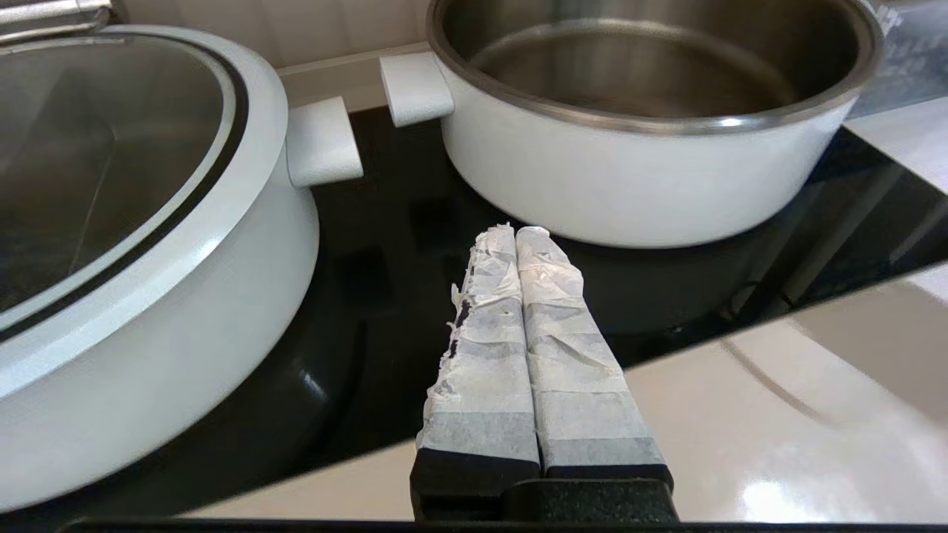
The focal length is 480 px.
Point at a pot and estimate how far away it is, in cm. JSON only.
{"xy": [574, 149], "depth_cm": 30.4}
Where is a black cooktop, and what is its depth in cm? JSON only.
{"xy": [324, 406], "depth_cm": 29.0}
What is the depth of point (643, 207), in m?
0.323
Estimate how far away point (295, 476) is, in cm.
26.4
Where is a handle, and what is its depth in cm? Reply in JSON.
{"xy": [412, 80], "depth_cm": 34.0}
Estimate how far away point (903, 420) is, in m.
0.273
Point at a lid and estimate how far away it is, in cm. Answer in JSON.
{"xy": [120, 101], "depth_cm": 35.0}
